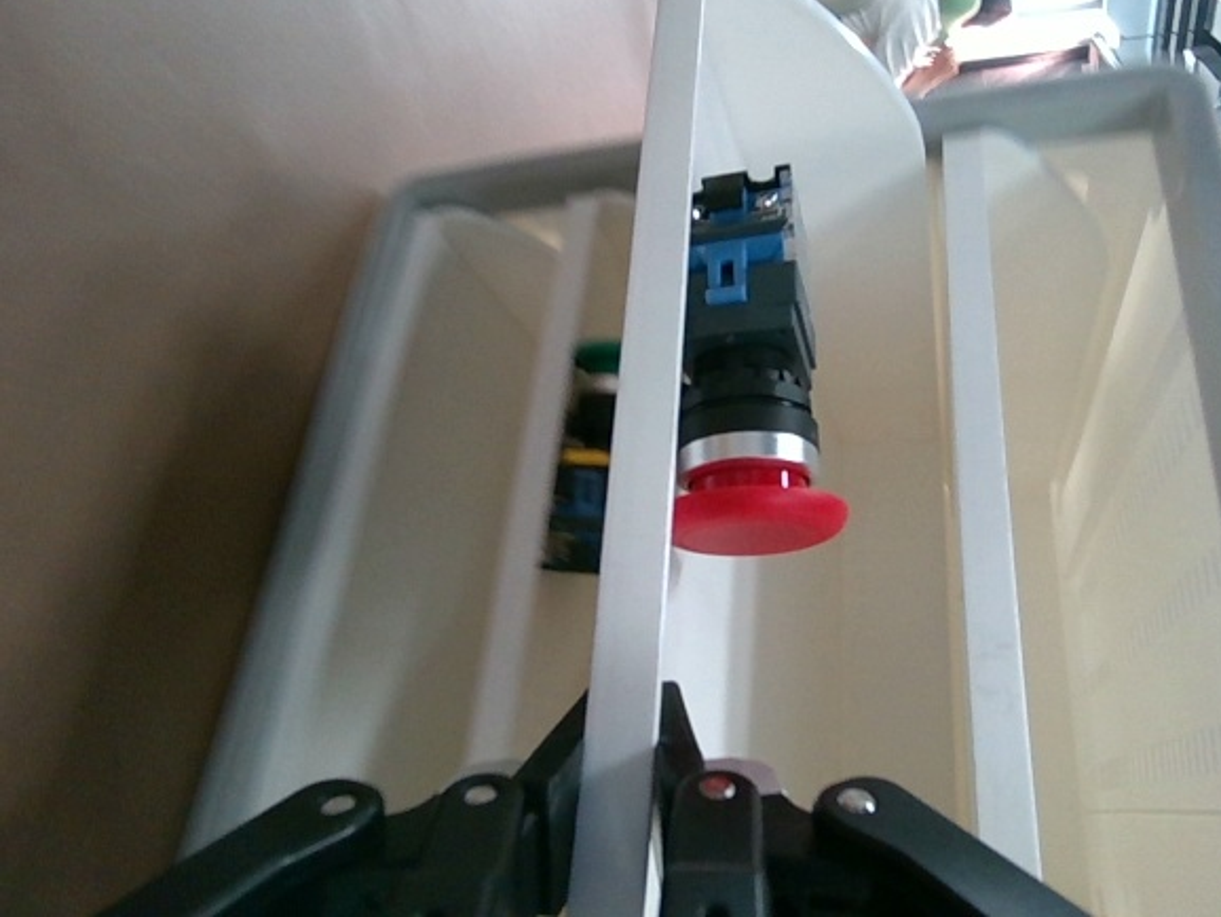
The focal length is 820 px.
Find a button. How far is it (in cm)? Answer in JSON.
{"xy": [750, 432], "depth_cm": 17.3}
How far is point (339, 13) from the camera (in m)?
0.30
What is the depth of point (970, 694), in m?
0.19
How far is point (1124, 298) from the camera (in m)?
0.31
